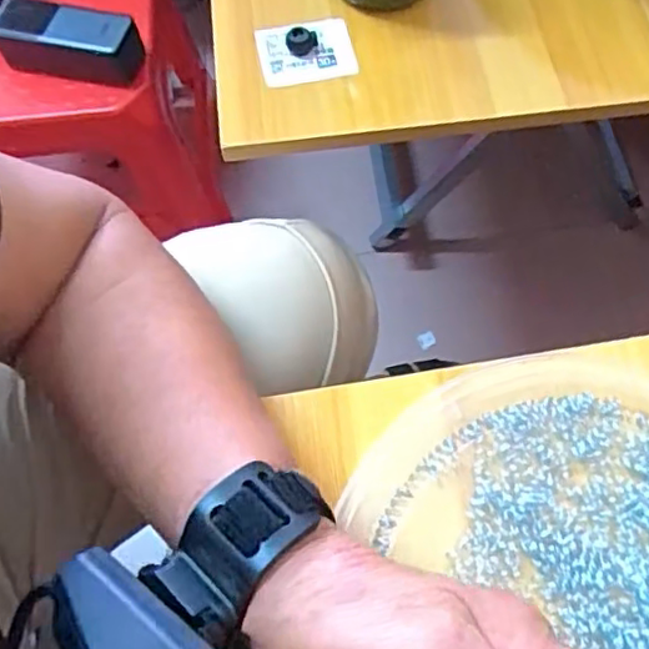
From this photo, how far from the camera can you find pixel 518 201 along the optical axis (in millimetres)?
914

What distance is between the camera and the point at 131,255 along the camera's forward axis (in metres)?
0.34

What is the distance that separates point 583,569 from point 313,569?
0.454 feet

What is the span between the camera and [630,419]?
1.140ft

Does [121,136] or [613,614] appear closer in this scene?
[613,614]

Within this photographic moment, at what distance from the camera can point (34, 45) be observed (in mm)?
702

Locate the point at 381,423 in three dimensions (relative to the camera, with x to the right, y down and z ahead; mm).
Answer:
(29, 47, 354)

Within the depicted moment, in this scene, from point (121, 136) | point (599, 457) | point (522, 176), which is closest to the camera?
point (599, 457)

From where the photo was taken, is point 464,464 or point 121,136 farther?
point 121,136

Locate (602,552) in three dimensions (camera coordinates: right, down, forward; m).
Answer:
(0.127, 0.103, 0.321)

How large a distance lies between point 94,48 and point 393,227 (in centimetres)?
39.8

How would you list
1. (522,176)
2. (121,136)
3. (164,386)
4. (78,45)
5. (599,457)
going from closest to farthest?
1. (164,386)
2. (599,457)
3. (78,45)
4. (121,136)
5. (522,176)

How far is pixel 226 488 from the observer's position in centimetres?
27.2

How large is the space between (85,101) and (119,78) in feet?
0.16

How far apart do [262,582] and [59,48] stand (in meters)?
0.60

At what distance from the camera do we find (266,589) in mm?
252

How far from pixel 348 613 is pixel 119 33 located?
0.61 metres

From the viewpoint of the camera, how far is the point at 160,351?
31.6 cm

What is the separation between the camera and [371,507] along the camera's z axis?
0.34 metres

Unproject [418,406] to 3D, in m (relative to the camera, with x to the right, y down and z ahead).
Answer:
(0.048, 0.039, 0.353)

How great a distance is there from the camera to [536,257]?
97.2 centimetres

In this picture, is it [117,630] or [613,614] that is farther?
[613,614]

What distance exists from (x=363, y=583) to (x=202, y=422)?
0.310 feet
